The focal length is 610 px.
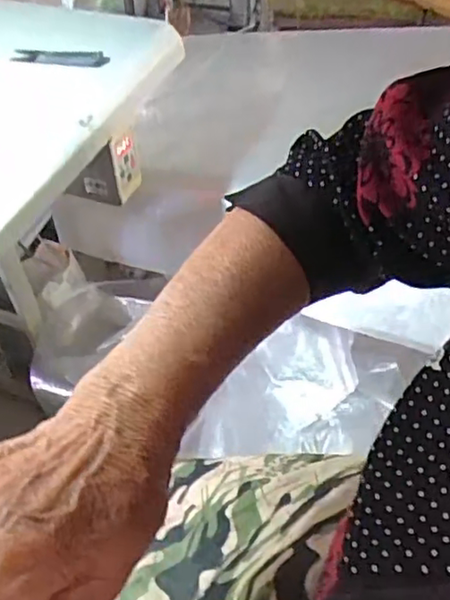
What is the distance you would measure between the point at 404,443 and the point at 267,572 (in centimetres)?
11.5

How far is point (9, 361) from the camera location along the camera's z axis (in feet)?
3.585

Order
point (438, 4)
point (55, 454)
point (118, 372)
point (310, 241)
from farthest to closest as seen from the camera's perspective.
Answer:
point (438, 4), point (310, 241), point (118, 372), point (55, 454)

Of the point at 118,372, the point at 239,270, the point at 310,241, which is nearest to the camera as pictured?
the point at 118,372

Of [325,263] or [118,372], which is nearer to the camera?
[118,372]

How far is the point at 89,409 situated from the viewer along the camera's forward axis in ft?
0.842

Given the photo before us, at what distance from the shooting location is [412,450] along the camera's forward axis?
0.262m

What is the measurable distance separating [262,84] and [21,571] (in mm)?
1105

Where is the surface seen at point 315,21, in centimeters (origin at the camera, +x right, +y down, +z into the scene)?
(19.5, -60.6, 139.9)

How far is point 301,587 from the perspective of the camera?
30.7 centimetres

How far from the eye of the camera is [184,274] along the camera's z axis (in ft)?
1.009

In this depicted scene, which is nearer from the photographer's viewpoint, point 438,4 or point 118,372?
point 118,372

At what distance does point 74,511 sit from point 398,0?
55.96 inches

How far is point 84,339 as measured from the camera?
39.82 inches

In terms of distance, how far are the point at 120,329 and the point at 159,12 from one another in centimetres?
203.5

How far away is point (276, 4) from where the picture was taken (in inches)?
55.18

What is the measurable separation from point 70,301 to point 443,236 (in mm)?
851

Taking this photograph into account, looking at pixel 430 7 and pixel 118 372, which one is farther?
pixel 430 7

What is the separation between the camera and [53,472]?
0.735 ft

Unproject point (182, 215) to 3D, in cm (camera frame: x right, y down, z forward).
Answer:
(-6.1, -11.9, 88.4)

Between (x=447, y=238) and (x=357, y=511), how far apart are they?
5.28 inches

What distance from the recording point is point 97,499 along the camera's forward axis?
0.222 m

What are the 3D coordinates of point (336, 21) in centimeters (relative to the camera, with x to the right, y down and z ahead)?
(23.7, -59.1, 137.1)
